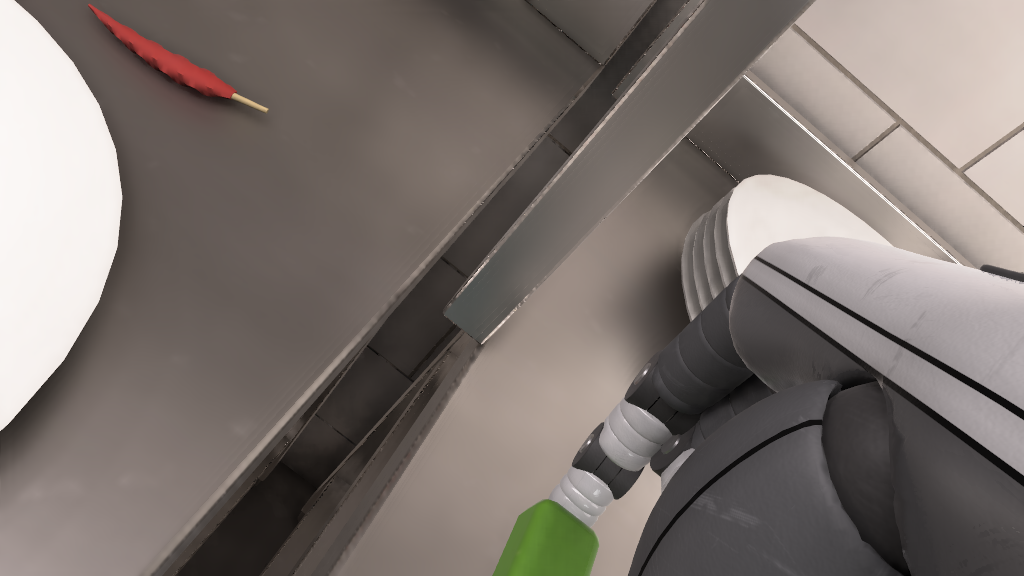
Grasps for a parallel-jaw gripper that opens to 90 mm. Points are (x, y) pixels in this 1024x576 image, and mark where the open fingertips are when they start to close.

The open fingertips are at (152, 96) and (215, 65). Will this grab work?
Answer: Yes

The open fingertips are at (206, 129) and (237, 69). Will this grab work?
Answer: Yes

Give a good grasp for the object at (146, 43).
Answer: [[152, 90], [197, 58]]

